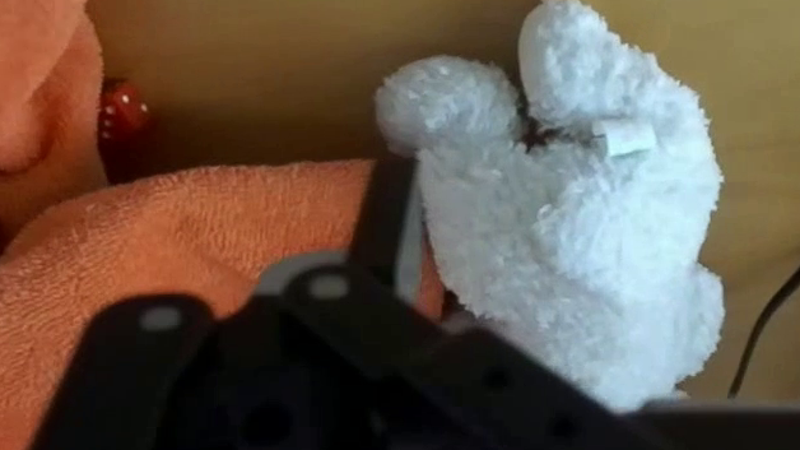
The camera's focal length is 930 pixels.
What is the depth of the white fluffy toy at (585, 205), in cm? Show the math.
Real span ≈ 9.0 cm
Endpoints: (437, 265), (714, 153)
Span in the image = sqrt((714 - 437)^2 + (265 - 153)^2) = 299 px
Distance from the camera = focal length * real span / span in the image = 930 * 9.0 / 299 = 28.0 cm
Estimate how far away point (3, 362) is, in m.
0.25
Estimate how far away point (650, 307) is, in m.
0.27
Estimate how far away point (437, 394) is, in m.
0.09
